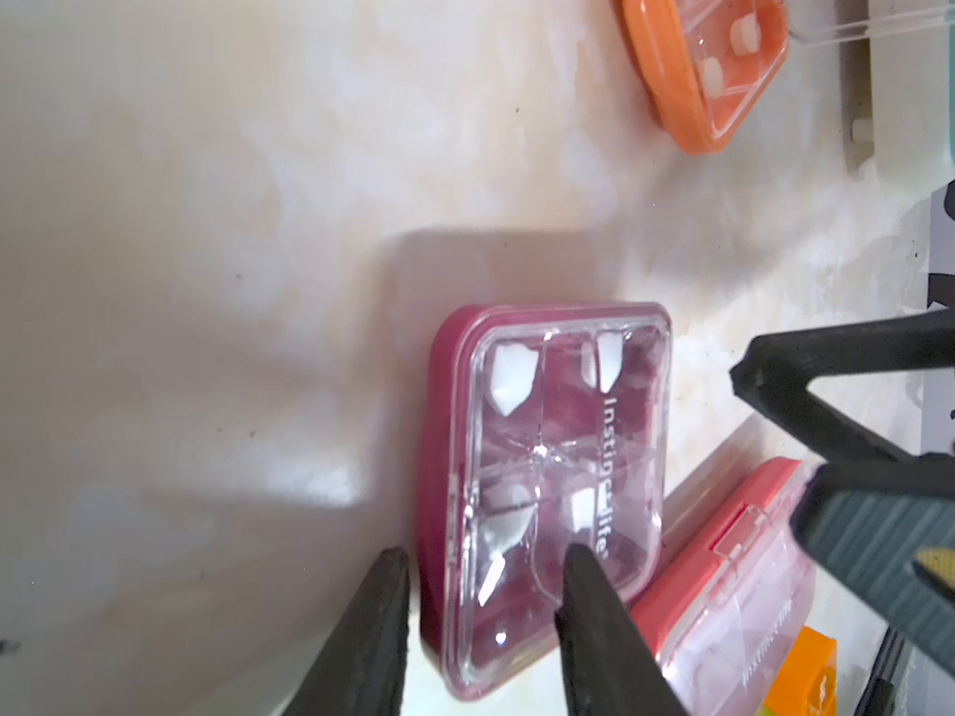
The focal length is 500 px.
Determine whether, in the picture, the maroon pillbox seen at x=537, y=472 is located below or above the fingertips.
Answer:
Above
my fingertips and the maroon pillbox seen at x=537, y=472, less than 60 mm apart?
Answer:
Yes
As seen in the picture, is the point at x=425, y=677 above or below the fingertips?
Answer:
Below
